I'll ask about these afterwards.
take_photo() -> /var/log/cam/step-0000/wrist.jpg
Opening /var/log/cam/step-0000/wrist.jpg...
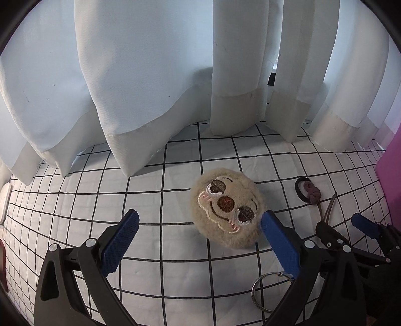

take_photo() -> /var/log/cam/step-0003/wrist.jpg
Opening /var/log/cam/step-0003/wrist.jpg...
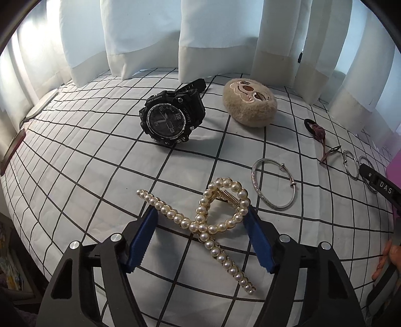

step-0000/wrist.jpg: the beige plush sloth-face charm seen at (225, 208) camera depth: 11.7 centimetres
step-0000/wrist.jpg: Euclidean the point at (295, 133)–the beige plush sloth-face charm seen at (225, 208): 17.0 centimetres
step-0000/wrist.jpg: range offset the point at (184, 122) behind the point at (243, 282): 10.9 centimetres
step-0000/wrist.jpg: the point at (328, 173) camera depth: 17.4 centimetres
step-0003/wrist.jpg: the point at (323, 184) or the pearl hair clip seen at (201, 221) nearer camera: the pearl hair clip seen at (201, 221)
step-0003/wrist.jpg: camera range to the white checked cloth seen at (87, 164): 15.0 centimetres
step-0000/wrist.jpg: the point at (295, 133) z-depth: 19.8 centimetres
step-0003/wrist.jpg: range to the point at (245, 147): 16.0 centimetres
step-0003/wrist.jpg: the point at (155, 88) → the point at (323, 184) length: 28.5 centimetres
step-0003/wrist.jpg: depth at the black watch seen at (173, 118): 13.7 centimetres
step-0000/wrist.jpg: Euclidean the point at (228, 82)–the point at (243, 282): 20.6 centimetres
